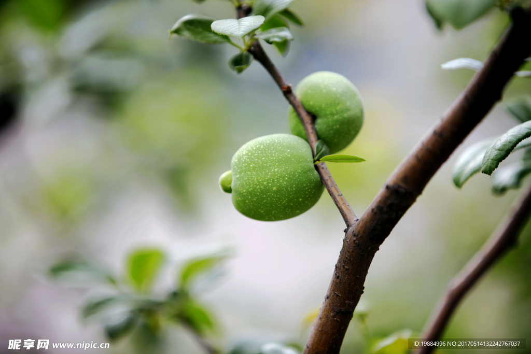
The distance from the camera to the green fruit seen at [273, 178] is 168mm.
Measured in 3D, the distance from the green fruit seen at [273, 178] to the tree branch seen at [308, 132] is 26mm.
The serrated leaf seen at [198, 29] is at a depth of 179mm.
